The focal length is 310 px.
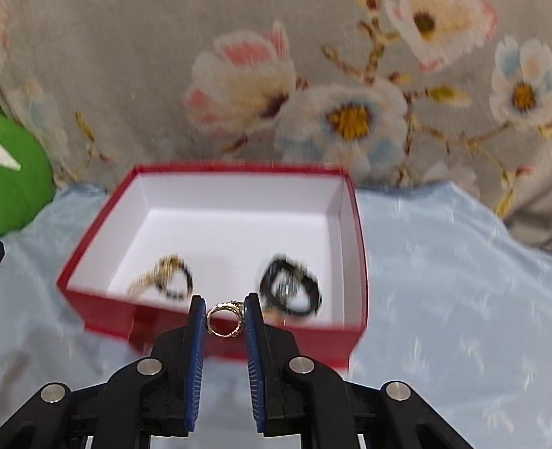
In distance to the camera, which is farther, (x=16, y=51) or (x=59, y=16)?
(x=16, y=51)

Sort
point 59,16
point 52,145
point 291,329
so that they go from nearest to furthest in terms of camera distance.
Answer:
point 291,329 → point 59,16 → point 52,145

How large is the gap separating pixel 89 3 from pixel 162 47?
0.493 feet

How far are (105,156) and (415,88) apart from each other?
56.7cm

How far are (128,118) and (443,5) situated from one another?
1.766 feet

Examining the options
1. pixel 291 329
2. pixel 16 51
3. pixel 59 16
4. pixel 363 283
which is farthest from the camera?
pixel 16 51

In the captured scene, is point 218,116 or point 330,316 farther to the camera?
point 218,116

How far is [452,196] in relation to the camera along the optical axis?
503 mm

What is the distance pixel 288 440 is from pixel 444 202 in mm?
446

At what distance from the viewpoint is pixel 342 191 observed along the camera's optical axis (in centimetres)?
45.8

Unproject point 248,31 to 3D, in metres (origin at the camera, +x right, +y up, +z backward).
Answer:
(-0.028, 0.261, -0.369)

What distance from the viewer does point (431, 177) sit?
20.06 inches

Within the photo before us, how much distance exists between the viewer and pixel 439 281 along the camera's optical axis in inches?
16.09

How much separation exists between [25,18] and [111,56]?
211 millimetres

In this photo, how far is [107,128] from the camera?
1.650 feet

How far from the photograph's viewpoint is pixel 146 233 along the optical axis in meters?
0.469

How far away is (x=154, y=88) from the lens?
0.445m

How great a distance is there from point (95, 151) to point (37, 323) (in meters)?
0.360

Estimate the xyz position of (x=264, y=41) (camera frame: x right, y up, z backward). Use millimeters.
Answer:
(-7, 250, -380)

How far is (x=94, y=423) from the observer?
0.057 metres

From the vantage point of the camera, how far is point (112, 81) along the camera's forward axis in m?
0.435

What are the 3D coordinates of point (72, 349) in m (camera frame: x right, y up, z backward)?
(-0.243, -0.155, -0.304)
